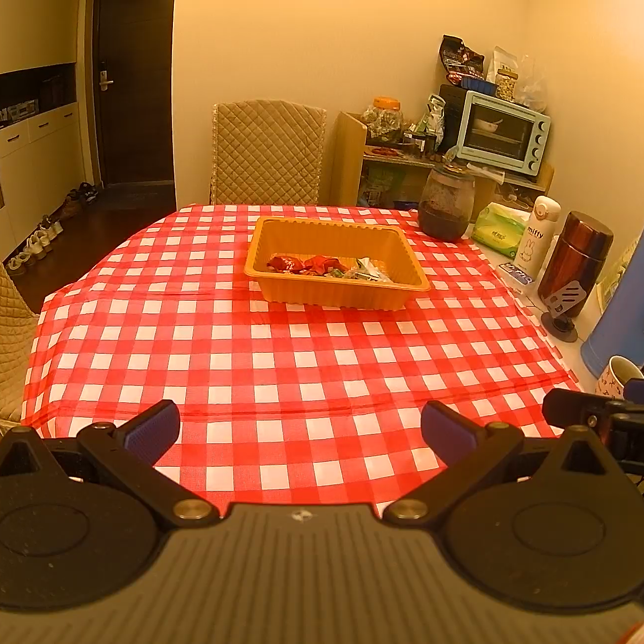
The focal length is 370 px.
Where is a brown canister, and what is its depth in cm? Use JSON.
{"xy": [581, 249], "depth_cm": 55.1}
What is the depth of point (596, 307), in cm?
67.0
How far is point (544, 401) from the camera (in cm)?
28.8
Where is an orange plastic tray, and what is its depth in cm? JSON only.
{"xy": [276, 236], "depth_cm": 68.7}
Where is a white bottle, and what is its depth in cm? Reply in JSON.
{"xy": [532, 251], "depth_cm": 68.7}
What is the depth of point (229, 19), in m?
1.16
